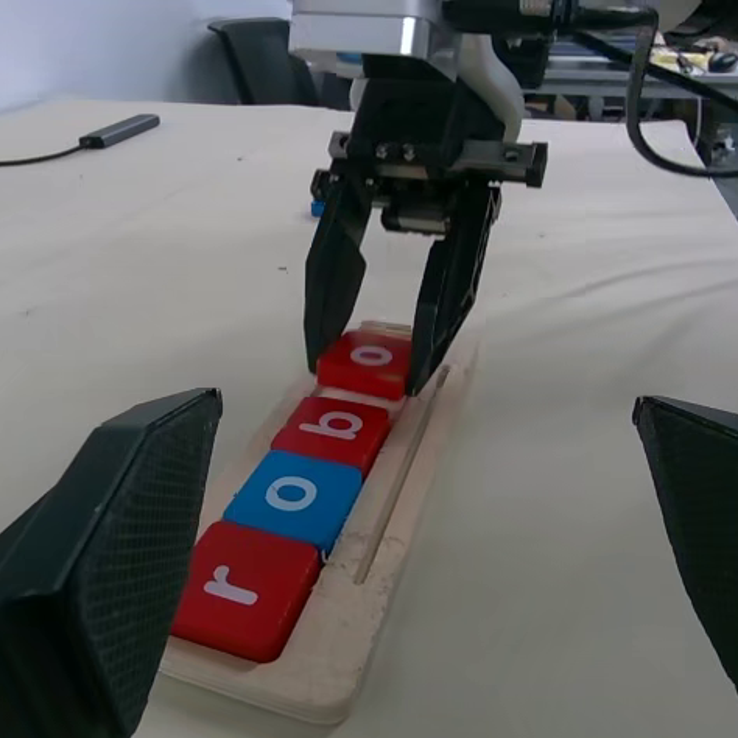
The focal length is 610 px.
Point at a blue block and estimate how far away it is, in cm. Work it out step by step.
Location: (298, 497)
Edges: (249, 479), (348, 513)
Size in pixels = √((348 − 249)² + (513 − 479)²) = 105 px
Actual size ≈ 3.3 cm
Distance from the camera = focal length × actual size / size in pixels = 610 × 3.3 / 105 = 19.2 cm
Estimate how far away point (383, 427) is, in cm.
21.4
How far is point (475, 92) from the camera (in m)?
0.199
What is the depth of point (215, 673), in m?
0.146
